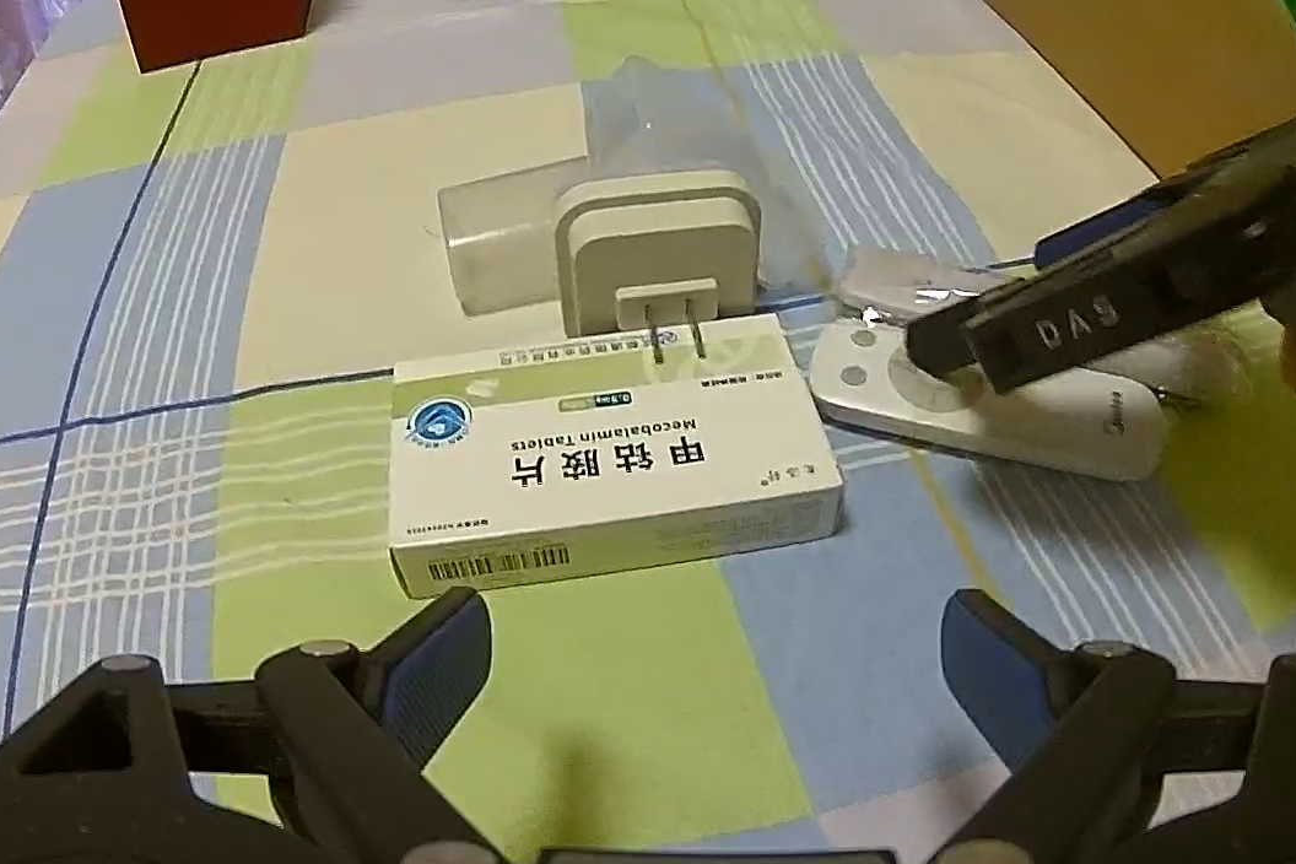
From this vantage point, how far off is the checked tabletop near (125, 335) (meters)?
0.294 m
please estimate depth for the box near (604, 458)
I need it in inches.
9.4 in
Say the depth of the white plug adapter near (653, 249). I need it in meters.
0.261 m
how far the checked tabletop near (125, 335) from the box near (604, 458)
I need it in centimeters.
20.6 cm
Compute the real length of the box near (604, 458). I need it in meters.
0.118 m
